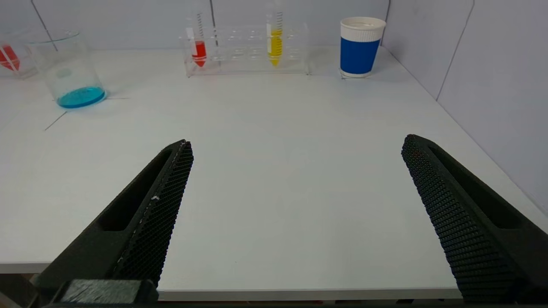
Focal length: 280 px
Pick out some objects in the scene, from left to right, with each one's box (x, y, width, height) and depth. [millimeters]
- clear plastic cup: [25, 30, 82, 79], 394 mm
- clear test tube rack: [180, 16, 130, 61], 617 mm
- test tube: [191, 6, 16, 61], 523 mm
- test tube: [267, 0, 16, 67], 484 mm
- blue paper cup: [340, 17, 46, 61], 463 mm

